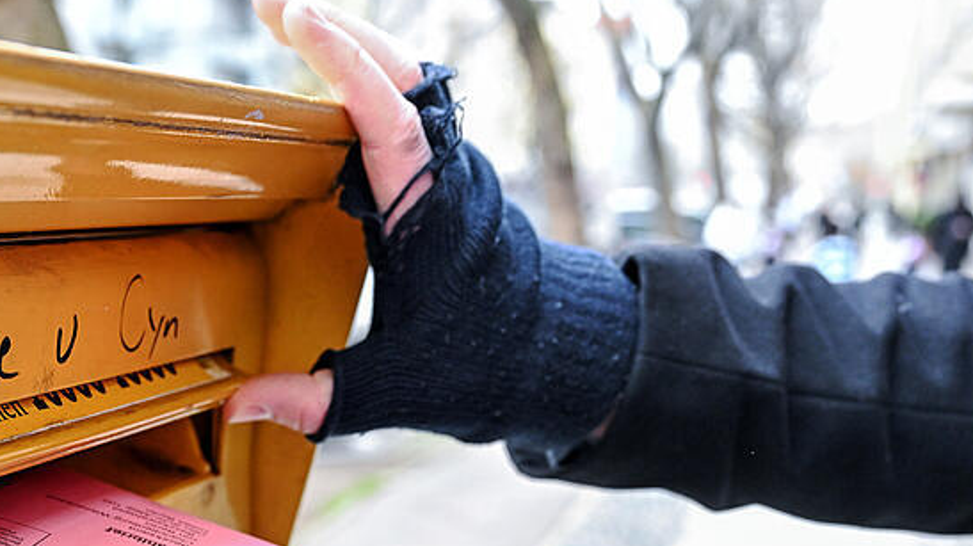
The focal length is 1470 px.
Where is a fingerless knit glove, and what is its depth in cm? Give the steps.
Pixel: (477, 310)
Endpoints: (410, 93), (552, 445)
Apparent size = sqrt((552 - 410)**2 + (445 - 93)**2) = 380 px
Actual size ~ 14.0 cm
Depth = focal length * actual size / apparent size = 1470 * 14.0 / 380 = 54.2 cm
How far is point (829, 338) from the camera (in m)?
0.596
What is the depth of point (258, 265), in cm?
51.6
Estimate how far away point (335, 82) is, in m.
0.459
